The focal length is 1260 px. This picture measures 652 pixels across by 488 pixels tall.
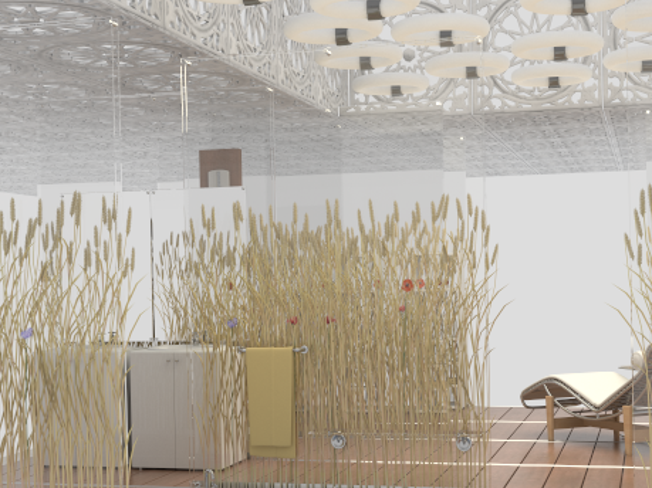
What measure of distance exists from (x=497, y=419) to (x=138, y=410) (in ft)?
12.7

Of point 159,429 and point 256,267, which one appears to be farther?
point 159,429

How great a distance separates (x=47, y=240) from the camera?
21.1 feet

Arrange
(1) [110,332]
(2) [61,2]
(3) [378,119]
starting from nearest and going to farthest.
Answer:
(1) [110,332]
(2) [61,2]
(3) [378,119]

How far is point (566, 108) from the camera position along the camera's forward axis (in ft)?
39.5

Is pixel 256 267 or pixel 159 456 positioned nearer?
pixel 256 267

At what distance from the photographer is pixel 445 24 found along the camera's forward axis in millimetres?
8948

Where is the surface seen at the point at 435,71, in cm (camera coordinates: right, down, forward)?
(62, -98, 723)

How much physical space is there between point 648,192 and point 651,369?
2.61 ft

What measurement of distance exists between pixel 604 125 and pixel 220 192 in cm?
676

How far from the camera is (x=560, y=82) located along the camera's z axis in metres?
11.7

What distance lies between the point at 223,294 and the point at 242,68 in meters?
1.35

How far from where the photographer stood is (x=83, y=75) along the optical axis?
21.0 feet

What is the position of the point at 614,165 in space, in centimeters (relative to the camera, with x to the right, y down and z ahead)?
(408, -111, 1812)

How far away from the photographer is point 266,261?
24.4 ft

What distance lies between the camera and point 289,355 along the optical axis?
288 inches

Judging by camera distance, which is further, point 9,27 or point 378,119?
point 378,119

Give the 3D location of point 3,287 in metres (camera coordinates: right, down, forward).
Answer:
(-1.68, 0.23, 6.50)

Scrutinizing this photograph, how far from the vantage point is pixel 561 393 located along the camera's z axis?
1008cm

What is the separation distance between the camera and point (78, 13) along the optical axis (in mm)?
7224

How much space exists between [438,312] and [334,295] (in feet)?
2.02

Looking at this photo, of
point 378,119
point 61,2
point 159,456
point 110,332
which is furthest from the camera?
point 159,456

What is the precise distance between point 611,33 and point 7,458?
7640 mm
